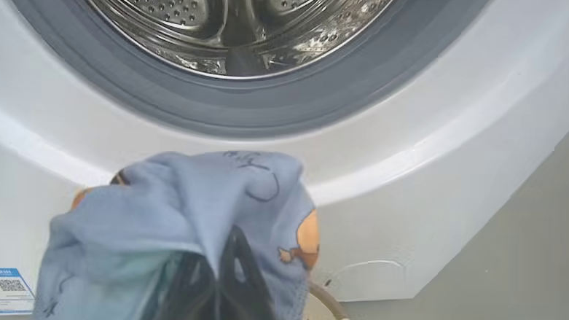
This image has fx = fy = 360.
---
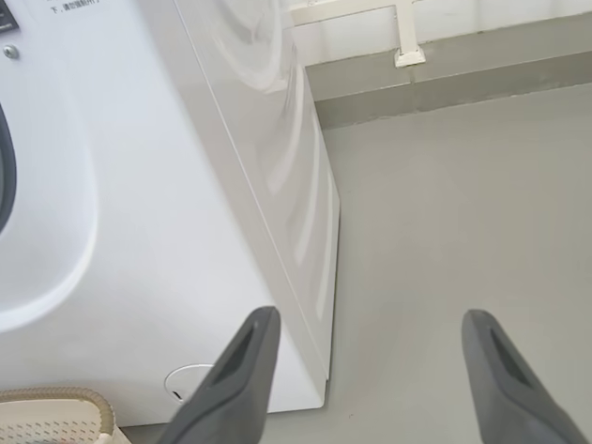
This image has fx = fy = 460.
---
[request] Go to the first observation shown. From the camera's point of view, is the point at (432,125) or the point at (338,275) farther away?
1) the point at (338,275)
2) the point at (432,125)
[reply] 1
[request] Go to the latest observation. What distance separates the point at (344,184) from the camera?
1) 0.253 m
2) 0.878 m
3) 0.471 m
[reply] 2
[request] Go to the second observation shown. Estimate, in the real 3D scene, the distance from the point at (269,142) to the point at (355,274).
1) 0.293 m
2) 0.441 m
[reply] 1
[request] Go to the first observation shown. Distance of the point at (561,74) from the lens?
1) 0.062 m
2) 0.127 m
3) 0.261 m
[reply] 3
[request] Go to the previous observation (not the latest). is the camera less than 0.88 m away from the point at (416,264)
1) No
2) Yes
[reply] 2
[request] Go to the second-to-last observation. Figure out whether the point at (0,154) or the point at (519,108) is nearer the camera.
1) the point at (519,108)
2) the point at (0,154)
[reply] 2
